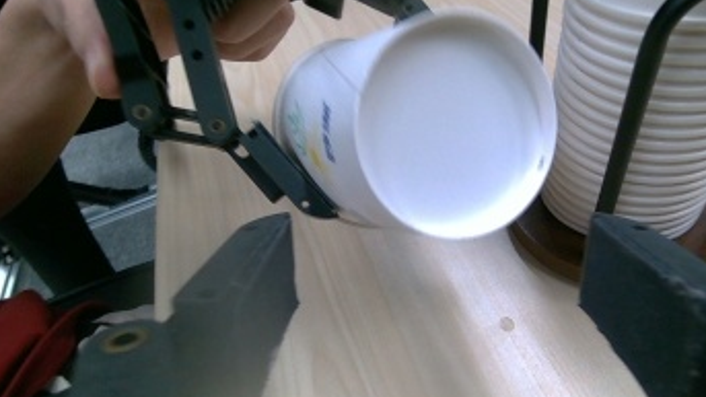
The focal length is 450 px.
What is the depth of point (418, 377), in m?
0.180
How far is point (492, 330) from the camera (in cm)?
18.9
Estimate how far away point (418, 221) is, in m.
0.106
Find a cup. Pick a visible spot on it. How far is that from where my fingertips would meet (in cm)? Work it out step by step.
Where the fingertips would meet: at (433, 239), depth ≈ 11.2 cm
Cup: at (416, 110), depth ≈ 10.3 cm
Ahead = object depth - fingertip depth = 10.3 - 11.2 = -0.9 cm
Right of the fingertips ≈ -0.5 cm
Down from the fingertips ≈ -3.0 cm
Total distance = √(ahead² + right² + down²) = √((-0.9)² + (-0.5)² + (-3.0)²) = 3.2 cm
